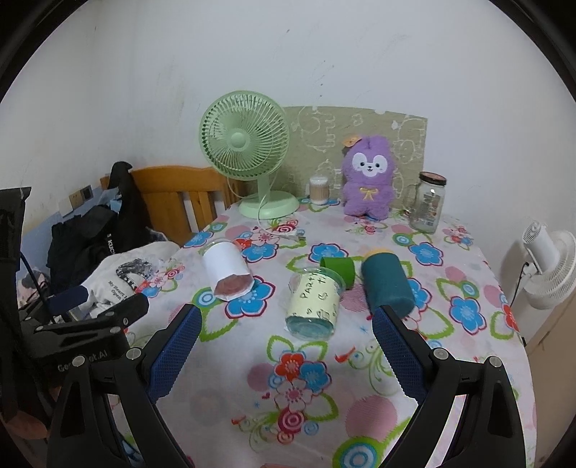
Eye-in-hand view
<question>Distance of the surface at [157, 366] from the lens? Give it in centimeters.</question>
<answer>That's 6.3 cm.</answer>
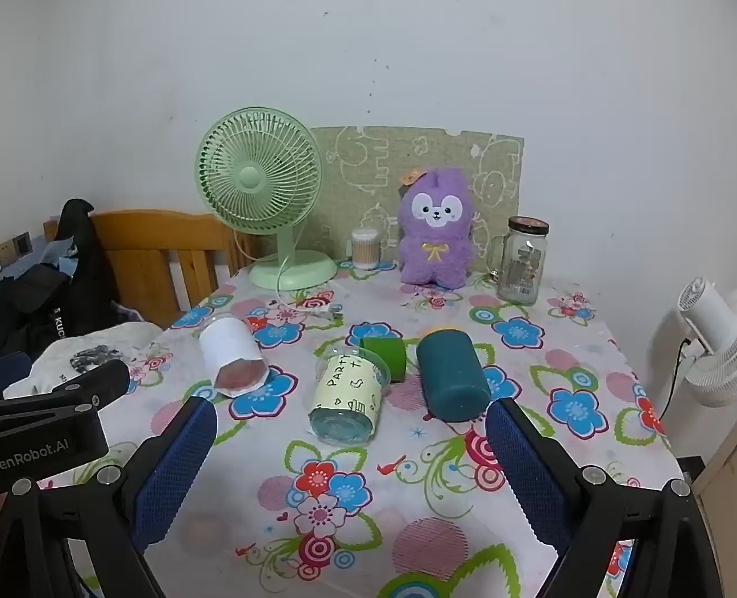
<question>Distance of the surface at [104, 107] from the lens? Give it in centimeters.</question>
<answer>That's 69.0 cm.</answer>
